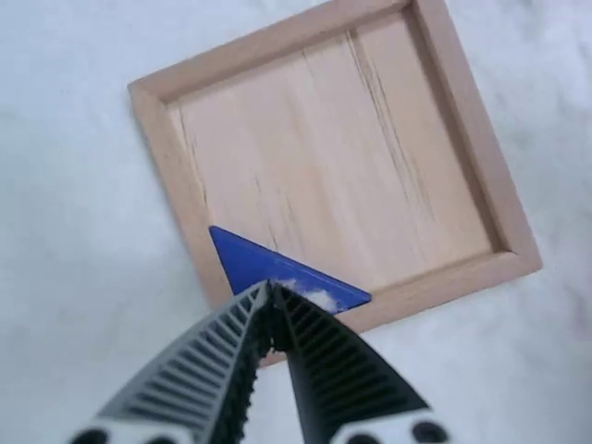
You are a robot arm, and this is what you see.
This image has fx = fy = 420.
Camera-to-surface at (501, 18) range? Answer: Approximately 14.4 centimeters
how far away is the held blue wooden triangle at (254, 258) from the camera in this shot Answer: Approximately 14.7 centimeters
How far is the surface at (341, 314) from me, looking through this camera? Answer: Approximately 14.8 centimeters
